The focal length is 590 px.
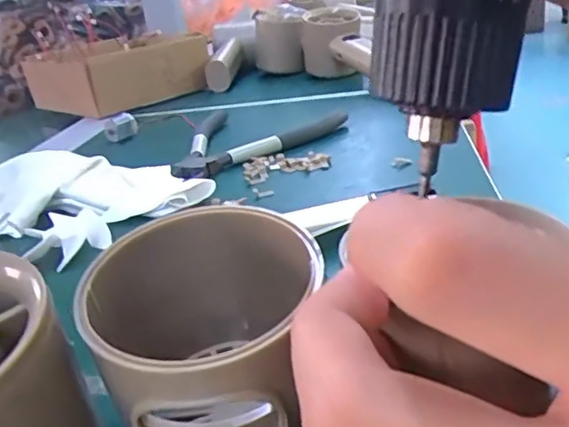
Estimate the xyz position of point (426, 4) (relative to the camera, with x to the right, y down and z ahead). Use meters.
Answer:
(0.030, -0.044, 0.126)

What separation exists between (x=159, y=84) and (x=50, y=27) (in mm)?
234

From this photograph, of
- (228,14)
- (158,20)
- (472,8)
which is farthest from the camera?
(228,14)

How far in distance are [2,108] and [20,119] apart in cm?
2.4

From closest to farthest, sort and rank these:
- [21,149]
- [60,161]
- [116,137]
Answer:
1. [60,161]
2. [116,137]
3. [21,149]

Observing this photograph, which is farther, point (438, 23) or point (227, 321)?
point (227, 321)

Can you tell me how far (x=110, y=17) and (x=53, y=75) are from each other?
0.792 ft

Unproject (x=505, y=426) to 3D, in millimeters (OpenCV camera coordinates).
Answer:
(31, 30, 83)

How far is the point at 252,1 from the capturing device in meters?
1.219

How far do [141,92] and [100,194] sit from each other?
27.7 cm

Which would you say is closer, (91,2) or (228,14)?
(91,2)

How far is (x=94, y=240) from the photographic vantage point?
29.6 cm

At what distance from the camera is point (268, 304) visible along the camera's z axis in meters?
0.185

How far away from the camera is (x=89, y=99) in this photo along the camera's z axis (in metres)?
0.553

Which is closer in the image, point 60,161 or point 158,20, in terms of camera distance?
point 60,161

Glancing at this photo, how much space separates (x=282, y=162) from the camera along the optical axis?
1.227 ft

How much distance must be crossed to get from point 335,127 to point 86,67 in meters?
0.247

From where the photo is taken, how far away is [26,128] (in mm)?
750

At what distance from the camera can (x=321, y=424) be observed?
3.54 inches

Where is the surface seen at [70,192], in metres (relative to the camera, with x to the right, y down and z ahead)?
(-0.123, -0.012, 0.340)

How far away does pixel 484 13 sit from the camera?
0.126 m

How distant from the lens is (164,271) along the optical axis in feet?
0.561

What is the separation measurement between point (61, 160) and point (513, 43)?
0.288 meters
